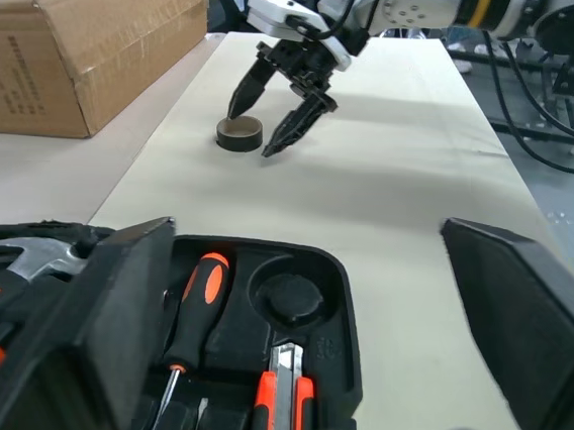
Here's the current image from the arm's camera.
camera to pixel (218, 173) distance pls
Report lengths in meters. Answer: 0.383 meters
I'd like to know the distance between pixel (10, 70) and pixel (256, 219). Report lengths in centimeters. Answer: 30.1 centimeters
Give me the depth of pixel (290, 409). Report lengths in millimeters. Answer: 191 millimeters
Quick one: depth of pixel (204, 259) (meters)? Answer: 0.261 meters
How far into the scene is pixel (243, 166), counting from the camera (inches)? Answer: 15.4 inches
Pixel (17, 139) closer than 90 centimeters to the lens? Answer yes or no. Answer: yes
